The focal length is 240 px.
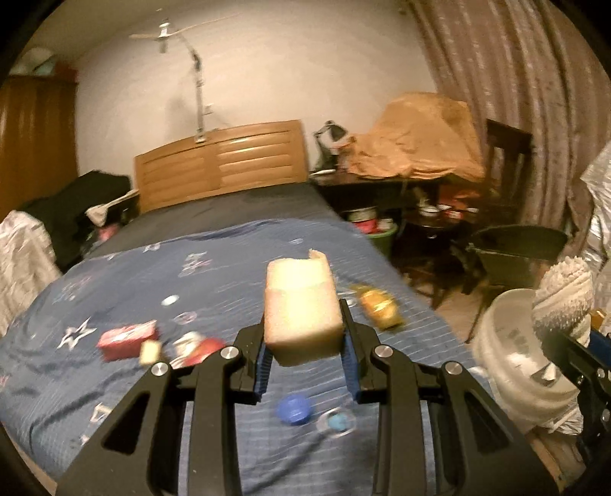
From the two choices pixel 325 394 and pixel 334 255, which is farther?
pixel 334 255

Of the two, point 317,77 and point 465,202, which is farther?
point 317,77

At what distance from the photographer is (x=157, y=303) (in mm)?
476

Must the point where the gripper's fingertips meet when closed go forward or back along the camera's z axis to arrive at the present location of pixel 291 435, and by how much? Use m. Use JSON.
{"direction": "forward", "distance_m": 0.070}

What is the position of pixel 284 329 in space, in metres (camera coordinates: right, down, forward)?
(-0.009, 0.030, 0.087)

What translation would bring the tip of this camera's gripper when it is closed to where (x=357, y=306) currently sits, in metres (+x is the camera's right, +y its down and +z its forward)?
(0.086, 0.061, 0.268)

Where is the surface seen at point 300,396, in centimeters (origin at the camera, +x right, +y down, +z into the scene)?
(-0.9, 17.2, 23.9)

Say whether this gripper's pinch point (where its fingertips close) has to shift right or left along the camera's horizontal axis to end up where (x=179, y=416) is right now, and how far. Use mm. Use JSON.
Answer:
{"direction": "left", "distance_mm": 44}

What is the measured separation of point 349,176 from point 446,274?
2.970 ft

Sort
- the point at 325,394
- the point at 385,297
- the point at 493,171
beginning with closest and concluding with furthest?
the point at 325,394 → the point at 385,297 → the point at 493,171

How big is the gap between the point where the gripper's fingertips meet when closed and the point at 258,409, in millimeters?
199

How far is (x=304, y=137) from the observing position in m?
1.762

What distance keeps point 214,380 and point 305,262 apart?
0.234 ft

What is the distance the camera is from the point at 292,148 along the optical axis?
1738 mm

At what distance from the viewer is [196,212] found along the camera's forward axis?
1.346 m

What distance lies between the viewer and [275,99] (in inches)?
63.10

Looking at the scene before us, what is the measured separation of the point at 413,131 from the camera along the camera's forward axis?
1343 mm

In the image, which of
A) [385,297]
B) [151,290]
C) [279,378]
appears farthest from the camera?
[151,290]

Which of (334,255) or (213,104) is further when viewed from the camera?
(213,104)

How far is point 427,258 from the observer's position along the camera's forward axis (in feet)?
4.144

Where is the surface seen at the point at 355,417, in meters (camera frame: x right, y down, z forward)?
(0.052, 0.181, 0.205)

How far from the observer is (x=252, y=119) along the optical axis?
1.647 m

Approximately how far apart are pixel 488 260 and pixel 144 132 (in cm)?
263.0

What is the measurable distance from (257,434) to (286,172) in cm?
179.4

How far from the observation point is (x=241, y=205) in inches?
52.95

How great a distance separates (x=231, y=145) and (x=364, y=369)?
1936mm

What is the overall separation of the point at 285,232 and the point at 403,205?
896 mm
